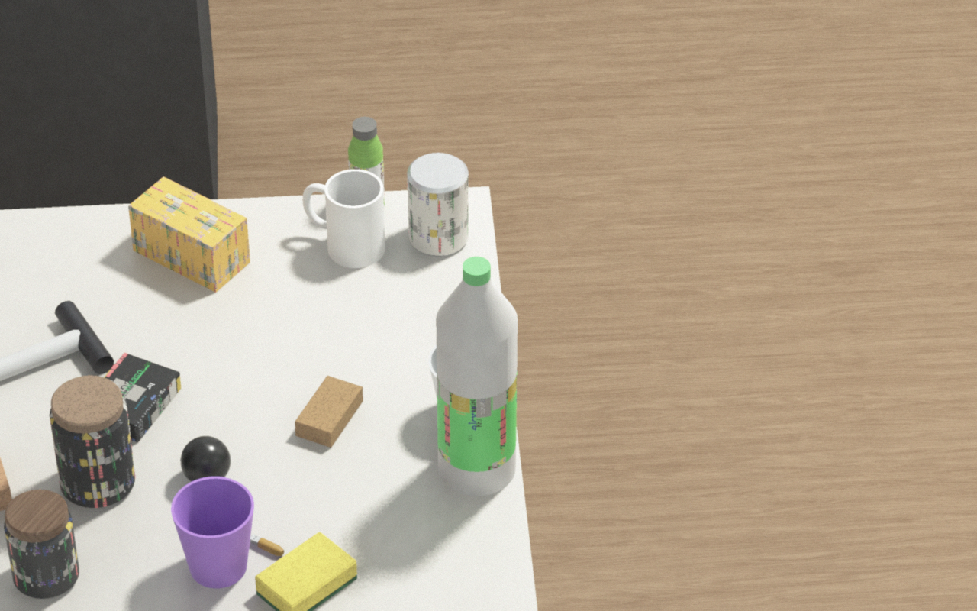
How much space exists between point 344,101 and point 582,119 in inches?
17.15

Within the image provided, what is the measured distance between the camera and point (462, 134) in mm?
5072

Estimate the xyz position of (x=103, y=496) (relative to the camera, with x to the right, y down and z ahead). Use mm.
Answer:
(-428, 213, 3141)

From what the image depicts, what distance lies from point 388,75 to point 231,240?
72.25 inches

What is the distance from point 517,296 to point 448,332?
68.67 inches

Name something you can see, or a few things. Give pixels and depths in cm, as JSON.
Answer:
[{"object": "jar", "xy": [41, 544], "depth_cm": 300.0}, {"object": "hammer", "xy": [61, 346], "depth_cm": 331.7}]

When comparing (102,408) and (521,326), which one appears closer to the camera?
(102,408)

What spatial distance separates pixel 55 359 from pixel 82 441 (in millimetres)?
269

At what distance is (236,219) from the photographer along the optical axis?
3.401 m

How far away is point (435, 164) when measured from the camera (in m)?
3.421

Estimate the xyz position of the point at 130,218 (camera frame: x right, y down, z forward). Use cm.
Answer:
(-43.6, -10.6, 343.2)

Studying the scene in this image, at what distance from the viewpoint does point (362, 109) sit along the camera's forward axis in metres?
5.123

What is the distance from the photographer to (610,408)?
457.0cm

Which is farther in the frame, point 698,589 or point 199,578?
point 698,589

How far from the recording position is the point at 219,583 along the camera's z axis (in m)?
3.066

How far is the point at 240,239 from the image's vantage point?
341.1 centimetres

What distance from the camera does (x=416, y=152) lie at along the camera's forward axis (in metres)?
5.036

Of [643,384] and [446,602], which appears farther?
[643,384]
